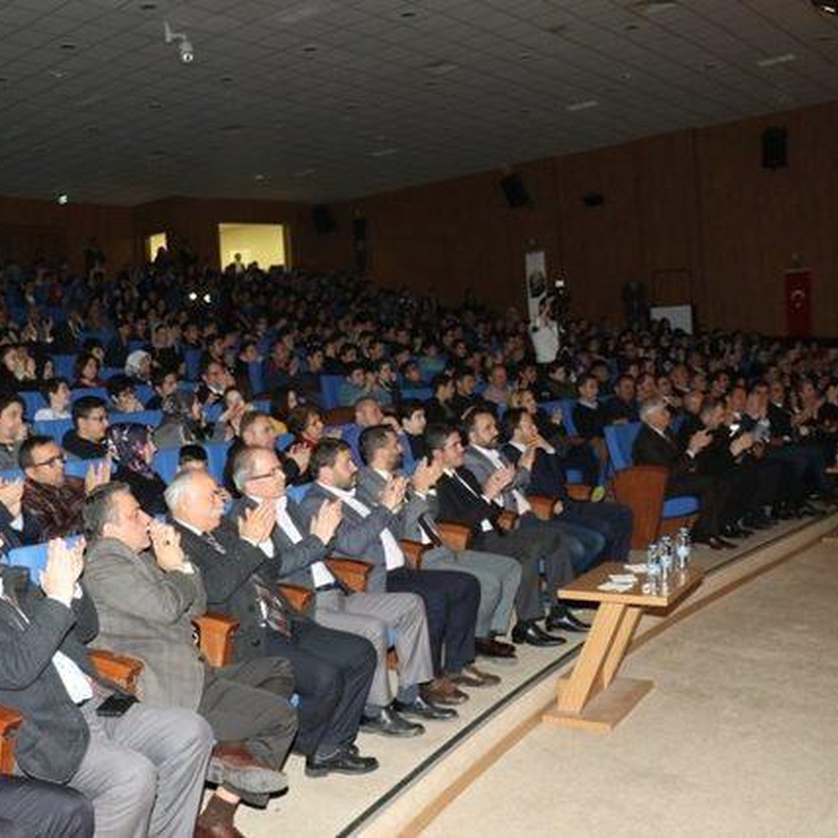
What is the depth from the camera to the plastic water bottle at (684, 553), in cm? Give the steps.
Edge pixels: (682, 527), (684, 572)
Physical size parallel to the image plane: about 18.2 cm
Size in the image = sqrt((684 - 682)^2 + (572 - 527)^2) = 45 px
Focal length: about 1070 px
Depth = focal length * physical size / size in the image = 1070 * 18.2 / 45 = 432.8 cm
